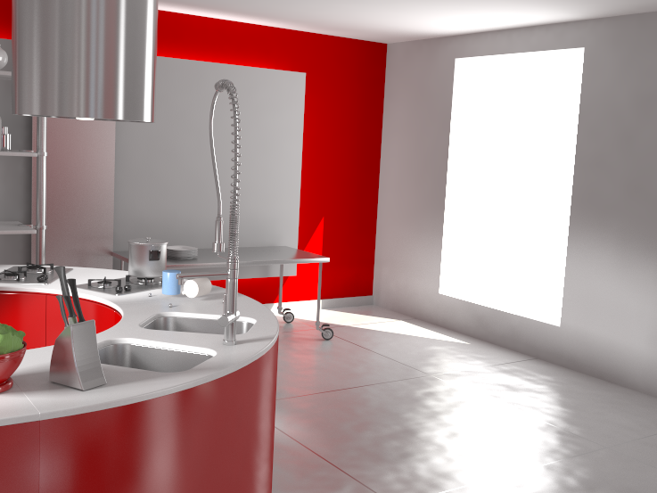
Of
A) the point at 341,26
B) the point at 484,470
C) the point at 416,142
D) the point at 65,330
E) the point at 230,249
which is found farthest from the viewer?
the point at 416,142

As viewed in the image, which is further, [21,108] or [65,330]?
[21,108]

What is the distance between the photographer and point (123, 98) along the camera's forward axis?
11.6 ft

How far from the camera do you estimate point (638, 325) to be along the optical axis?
5.45 m

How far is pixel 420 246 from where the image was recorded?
7388mm

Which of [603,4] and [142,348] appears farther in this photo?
[603,4]

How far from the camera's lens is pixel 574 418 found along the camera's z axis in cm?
485

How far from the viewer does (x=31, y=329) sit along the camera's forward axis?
3.62 meters

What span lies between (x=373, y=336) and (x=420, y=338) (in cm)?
40

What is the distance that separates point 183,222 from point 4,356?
4403mm

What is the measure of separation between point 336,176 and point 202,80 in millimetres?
1756

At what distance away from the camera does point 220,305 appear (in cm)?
342

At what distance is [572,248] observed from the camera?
19.4 feet

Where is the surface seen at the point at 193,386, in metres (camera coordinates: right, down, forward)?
(-0.40, 0.41, 2.35)

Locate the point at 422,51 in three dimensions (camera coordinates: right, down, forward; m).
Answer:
(0.87, -1.81, 7.28)

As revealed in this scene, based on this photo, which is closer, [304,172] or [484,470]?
[484,470]

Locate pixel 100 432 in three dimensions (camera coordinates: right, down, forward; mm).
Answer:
(-608, 497, 2128)

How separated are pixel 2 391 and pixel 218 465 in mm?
704

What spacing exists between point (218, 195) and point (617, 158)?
3.69 meters

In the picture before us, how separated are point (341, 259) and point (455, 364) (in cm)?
213

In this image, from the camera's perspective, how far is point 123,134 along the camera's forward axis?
6108mm

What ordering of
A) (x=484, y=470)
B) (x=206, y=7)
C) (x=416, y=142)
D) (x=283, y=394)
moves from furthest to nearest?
(x=416, y=142) > (x=206, y=7) > (x=283, y=394) > (x=484, y=470)

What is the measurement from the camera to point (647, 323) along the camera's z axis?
539 centimetres
